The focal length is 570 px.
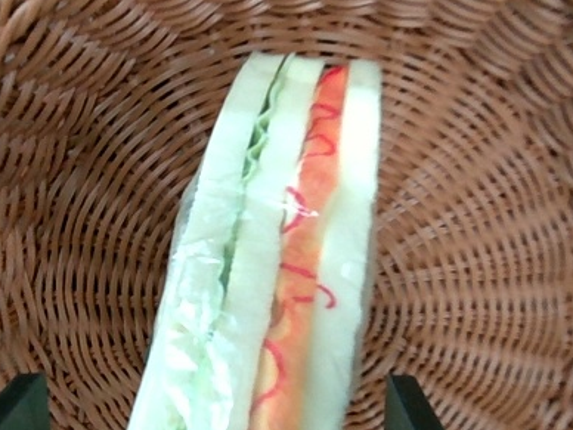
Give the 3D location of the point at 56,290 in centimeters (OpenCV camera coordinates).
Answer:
(-9.3, 3.1, 23.0)

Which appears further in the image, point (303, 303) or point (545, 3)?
point (545, 3)

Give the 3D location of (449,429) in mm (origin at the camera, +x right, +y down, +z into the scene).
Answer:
(67, 89, 242)

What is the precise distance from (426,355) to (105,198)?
0.143 m

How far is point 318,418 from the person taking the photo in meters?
0.132

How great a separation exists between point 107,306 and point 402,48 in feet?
0.503

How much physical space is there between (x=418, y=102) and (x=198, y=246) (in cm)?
10.8

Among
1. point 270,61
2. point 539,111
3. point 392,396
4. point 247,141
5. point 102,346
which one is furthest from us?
point 102,346

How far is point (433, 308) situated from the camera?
23.3 centimetres

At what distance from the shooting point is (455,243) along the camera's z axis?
0.735 ft

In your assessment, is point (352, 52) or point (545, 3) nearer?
point (545, 3)

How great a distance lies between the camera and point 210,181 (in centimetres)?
16.1

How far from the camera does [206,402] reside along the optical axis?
0.127 m

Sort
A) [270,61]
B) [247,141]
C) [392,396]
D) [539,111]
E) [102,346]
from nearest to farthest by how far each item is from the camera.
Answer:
[392,396] < [247,141] < [270,61] < [539,111] < [102,346]

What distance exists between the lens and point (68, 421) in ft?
0.779

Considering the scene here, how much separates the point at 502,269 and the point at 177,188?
12.9cm

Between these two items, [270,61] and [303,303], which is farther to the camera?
[270,61]

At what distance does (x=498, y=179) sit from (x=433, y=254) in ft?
0.123

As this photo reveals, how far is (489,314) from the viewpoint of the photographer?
228mm

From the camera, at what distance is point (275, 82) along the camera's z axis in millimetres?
184

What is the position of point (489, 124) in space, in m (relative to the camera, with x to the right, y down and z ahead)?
(0.076, -0.034, 0.217)

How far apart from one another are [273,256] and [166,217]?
8.7cm

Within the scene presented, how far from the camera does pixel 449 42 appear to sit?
209 mm
